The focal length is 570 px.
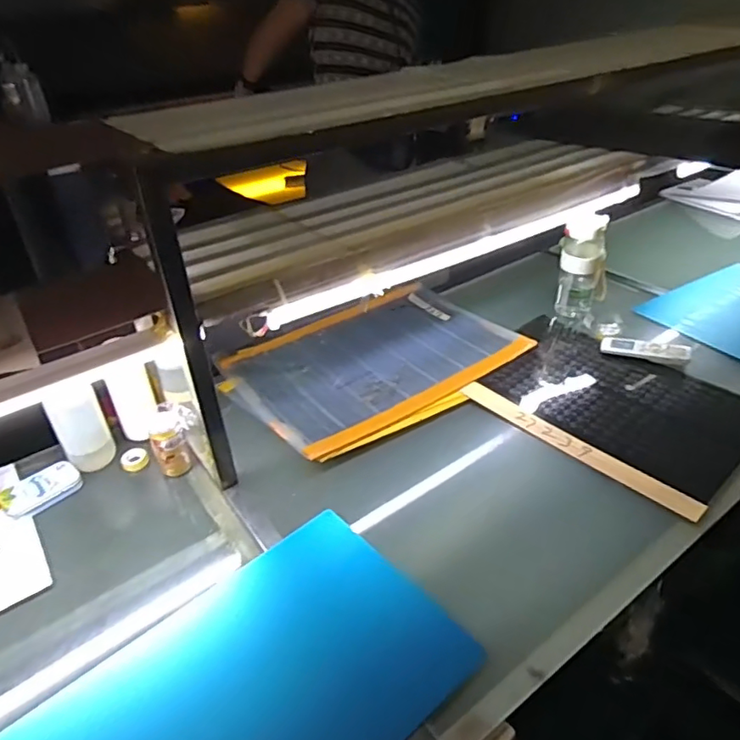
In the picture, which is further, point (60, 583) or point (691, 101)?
point (691, 101)

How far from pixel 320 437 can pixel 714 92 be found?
203.8 cm

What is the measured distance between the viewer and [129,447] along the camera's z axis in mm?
1069

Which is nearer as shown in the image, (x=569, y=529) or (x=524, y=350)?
(x=569, y=529)

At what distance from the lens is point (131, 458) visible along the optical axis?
3.382ft

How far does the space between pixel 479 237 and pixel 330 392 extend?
404 millimetres

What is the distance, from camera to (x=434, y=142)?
2612 millimetres

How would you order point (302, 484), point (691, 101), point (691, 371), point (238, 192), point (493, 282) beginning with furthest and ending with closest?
1. point (238, 192)
2. point (691, 101)
3. point (493, 282)
4. point (691, 371)
5. point (302, 484)

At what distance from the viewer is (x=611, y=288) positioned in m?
1.468

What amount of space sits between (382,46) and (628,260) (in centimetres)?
117.1

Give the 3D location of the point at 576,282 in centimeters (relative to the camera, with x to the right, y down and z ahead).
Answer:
(48.3, -20.5, 134.3)

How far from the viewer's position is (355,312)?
1.344m

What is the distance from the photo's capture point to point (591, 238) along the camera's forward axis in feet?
4.062

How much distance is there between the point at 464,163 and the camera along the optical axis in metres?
1.299

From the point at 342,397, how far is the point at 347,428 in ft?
0.355

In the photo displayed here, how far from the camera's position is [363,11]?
5.765 feet

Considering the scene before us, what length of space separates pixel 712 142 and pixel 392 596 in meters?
1.514

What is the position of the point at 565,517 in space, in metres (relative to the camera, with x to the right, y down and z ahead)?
(0.305, 0.230, 0.896)

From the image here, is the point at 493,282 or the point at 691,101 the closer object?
the point at 493,282

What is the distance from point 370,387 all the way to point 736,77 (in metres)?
1.924

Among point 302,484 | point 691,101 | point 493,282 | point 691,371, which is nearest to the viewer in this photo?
point 302,484

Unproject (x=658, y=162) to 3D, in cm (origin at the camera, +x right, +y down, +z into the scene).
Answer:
(67.9, -48.9, 135.3)

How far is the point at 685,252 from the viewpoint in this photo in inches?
82.18
